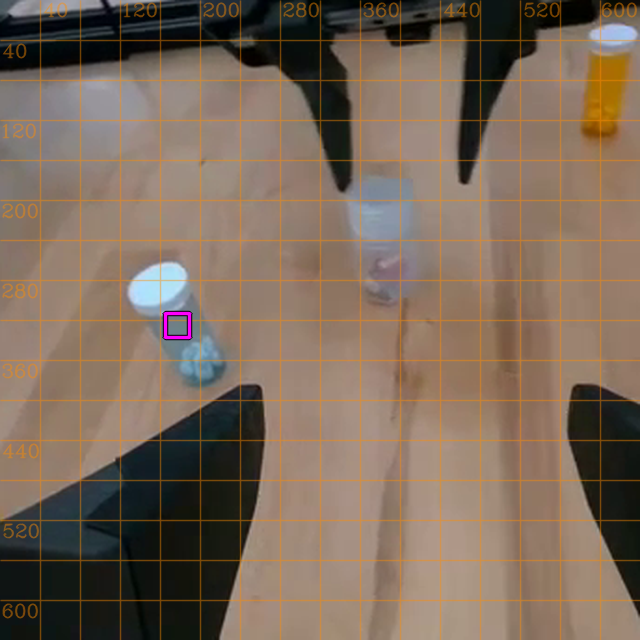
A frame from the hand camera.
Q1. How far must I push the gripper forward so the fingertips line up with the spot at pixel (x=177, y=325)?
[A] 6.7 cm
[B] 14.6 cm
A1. [B] 14.6 cm

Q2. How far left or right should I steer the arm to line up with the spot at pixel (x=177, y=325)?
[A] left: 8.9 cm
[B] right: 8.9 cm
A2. [A] left: 8.9 cm

